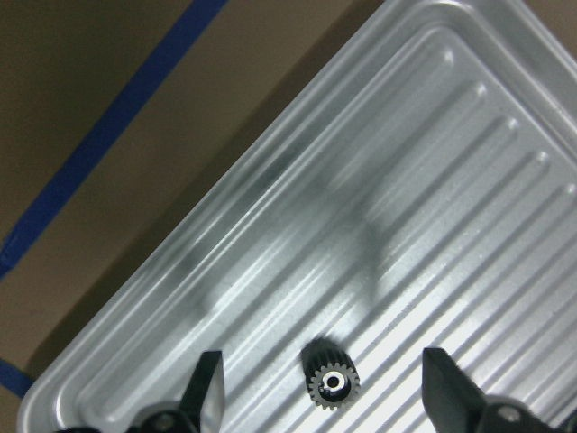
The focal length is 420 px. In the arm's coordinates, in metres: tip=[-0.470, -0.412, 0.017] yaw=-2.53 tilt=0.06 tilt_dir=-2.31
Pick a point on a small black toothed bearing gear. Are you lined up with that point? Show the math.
Small black toothed bearing gear: at (334, 381)
Spot straight below the gripper: (318, 358)
Gap right in the picture ≈ 0.006 m
Gap up in the picture ≈ -0.010 m
Picture right, in the arm's axes = (cos(yaw), sin(yaw)) = (cos(-2.53), sin(-2.53)) = (-0.819, -0.574)
Picture up, in the arm's axes = (-sin(yaw), cos(yaw)) = (0.574, -0.819)
Move = gap right × picture right + gap up × picture up = 0.006 × (-0.819, -0.574) + (-0.010) × (0.574, -0.819) = (-0.011, 0.005) m
New position = tip + move = (-0.470, -0.412) + (-0.011, 0.005) = (-0.481, -0.407) m
Distance to move = √((-0.011)² + 0.005²) = 0.012 m
Lined up (within 0.02 m)? 0.012 < 0.02, so yes
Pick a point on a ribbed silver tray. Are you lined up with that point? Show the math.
Ribbed silver tray: at (395, 220)
Spot straight below the gripper: (318, 358)
Gap right in the picture ≈ 0.032 m
Gap up in the picture ≈ 0.057 m
Picture right, in the arm's axes = (cos(yaw), sin(yaw)) = (cos(-2.53), sin(-2.53)) = (-0.819, -0.574)
Picture up, in the arm's axes = (-sin(yaw), cos(yaw)) = (0.574, -0.819)
Move = gap right × picture right + gap up × picture up = 0.032 × (-0.819, -0.574) + 0.057 × (0.574, -0.819) = (0.007, -0.065) m
New position = tip + move = (-0.470, -0.412) + (0.007, -0.065) = (-0.463, -0.477) m
Distance to move = √(0.007² + (-0.065)²) = 0.065 m
Lined up (within 0.02 m)? 0.065 ≥ 0.02, so no
